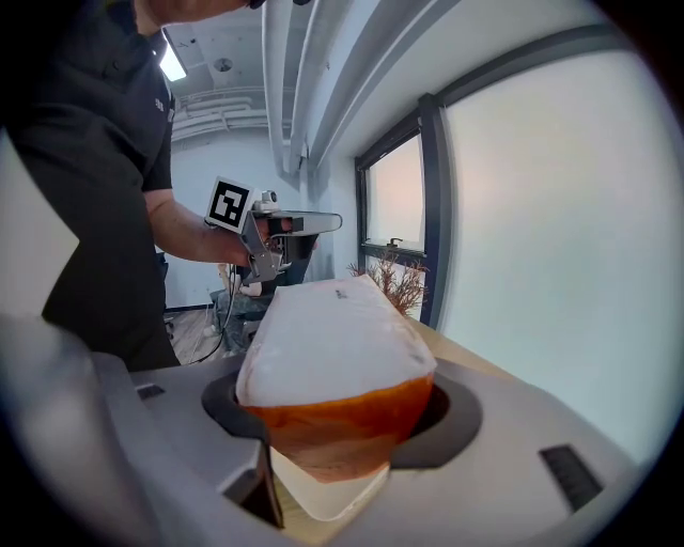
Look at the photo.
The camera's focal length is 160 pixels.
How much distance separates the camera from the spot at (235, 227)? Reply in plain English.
The spot at (235, 227) sits 7.1 inches from the camera.
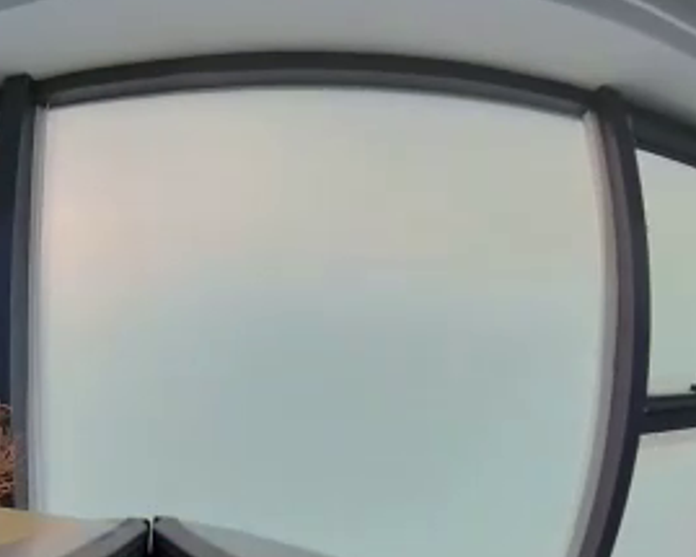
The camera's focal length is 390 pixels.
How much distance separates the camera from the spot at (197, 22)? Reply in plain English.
The spot at (197, 22) sits 29.9 inches from the camera.
